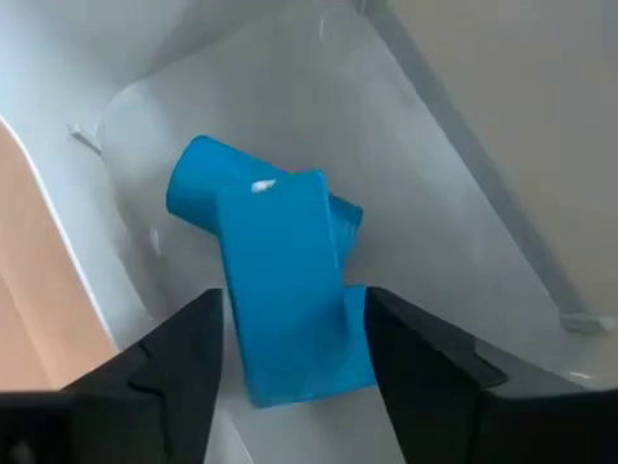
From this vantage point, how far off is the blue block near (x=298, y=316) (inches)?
4.2 inches.
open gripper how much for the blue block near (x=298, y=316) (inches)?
1.1 inches.
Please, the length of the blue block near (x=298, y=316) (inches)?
2.2 inches.
